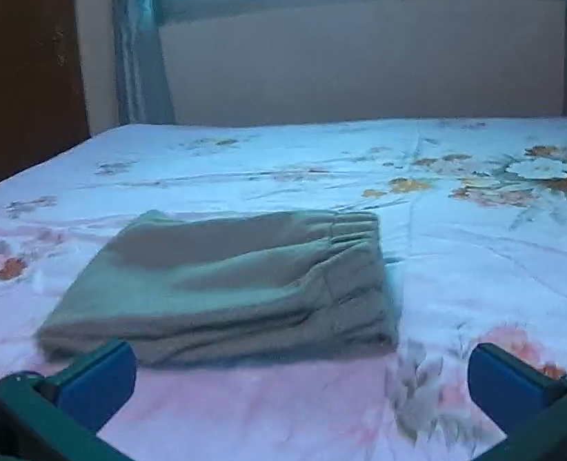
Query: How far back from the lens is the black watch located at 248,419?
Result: I don't see a black watch.
Query: Can the camera see the folded pants right now?
Result: yes
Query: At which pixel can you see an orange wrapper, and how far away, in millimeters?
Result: I can't answer that: there isn't an orange wrapper in the photo.
Query: What's the distance from my viewpoint to the bed located at 557,254?
Result: Maybe 490 millimetres.
